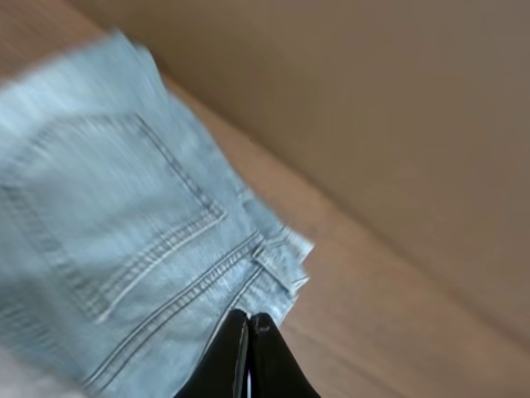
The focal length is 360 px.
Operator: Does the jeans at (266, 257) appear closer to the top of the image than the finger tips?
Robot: Yes.
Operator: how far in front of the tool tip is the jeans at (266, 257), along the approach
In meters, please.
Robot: 0.189 m.
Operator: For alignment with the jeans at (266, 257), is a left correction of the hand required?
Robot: No.
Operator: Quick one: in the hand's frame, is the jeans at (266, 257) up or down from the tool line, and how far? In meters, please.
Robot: Down: 0.111 m.
